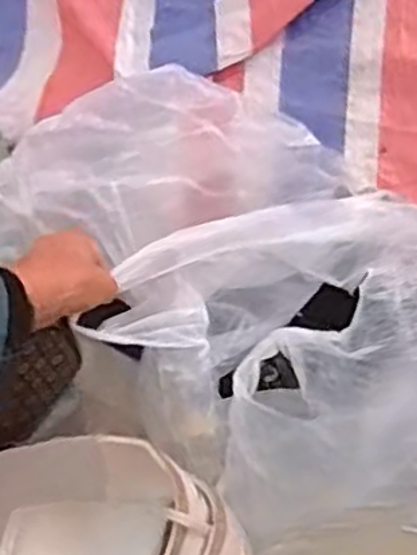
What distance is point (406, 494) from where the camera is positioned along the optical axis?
650mm

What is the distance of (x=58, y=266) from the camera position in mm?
599

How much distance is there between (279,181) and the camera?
785 mm

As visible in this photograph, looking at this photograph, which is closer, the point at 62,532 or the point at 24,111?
the point at 62,532

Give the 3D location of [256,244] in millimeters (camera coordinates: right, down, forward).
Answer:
(46, -29, 724)

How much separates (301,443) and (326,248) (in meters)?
0.191

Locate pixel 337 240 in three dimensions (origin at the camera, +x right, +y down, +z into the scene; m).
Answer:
(0.120, -0.034, 0.711)

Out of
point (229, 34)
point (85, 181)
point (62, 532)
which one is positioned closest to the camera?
point (62, 532)

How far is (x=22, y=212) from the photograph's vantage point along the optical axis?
0.732 meters

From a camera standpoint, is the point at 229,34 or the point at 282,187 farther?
the point at 229,34

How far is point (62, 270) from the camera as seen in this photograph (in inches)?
23.34

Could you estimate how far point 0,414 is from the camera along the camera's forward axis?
70.5 centimetres

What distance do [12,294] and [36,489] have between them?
261 mm

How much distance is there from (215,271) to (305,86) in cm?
27.9

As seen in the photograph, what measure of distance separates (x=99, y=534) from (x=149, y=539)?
0.145 feet

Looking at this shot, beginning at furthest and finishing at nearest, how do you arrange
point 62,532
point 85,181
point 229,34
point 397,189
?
point 229,34, point 397,189, point 85,181, point 62,532

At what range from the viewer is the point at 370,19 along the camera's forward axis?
921mm

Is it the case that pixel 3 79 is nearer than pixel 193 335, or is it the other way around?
pixel 193 335

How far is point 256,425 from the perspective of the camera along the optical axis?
2.115 feet

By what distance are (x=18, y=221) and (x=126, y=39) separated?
322 millimetres

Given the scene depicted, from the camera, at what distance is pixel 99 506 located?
26.76 inches

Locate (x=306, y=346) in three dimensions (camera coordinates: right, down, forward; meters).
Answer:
(0.082, 0.058, 0.636)

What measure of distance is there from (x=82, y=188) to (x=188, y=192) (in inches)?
3.91
